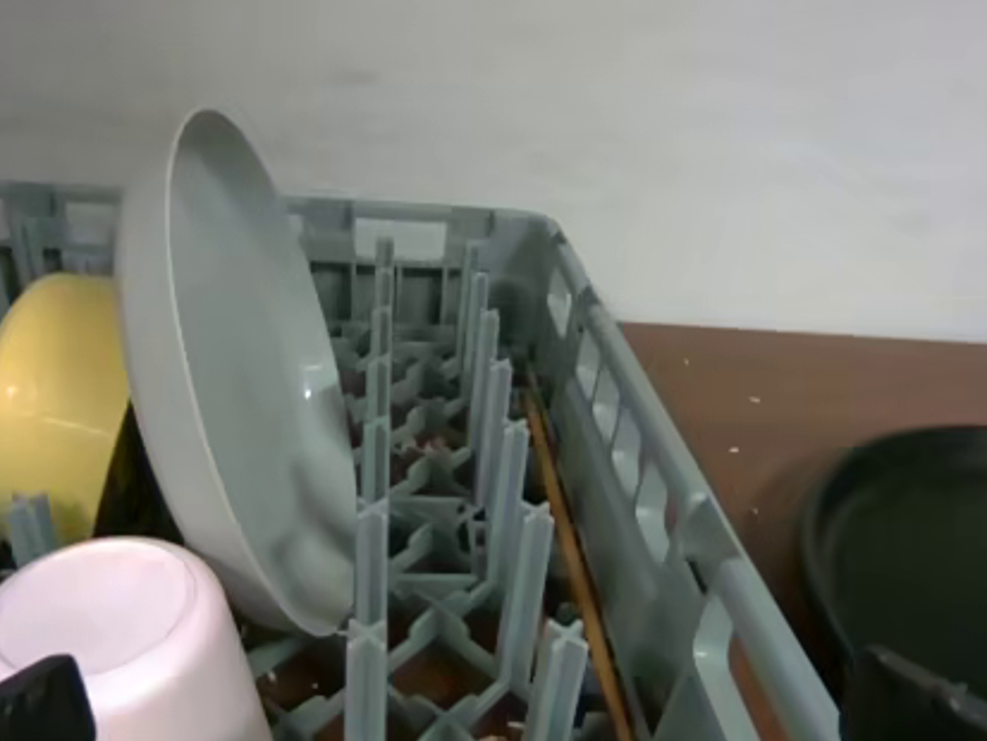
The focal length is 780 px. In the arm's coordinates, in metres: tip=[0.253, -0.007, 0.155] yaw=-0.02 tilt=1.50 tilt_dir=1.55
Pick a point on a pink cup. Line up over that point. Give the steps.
Pink cup: at (125, 684)
Spot straight below the gripper: below the image
Error right in the image ≈ -0.072 m
Error up in the image ≈ 0.056 m
Image right, in the arm's axes = (cos(yaw), sin(yaw)) = (cos(-0.02), sin(-0.02)) = (1.000, -0.020)
Image up, in the arm's axes = (-sin(yaw), cos(yaw)) = (0.020, 1.000)
Move = error right * image right + error up * image up = -0.072 * (1.000, -0.020) + 0.056 * (0.020, 1.000) = (-0.071, 0.057) m
Goal = tip + move = (0.253, -0.007) + (-0.071, 0.057) = (0.182, 0.050) m
Length of the move = sqrt((-0.071)^2 + 0.057^2) = 0.091 m
Lined up before the move (within 0.02 m)? 0.091 >= 0.02, so no
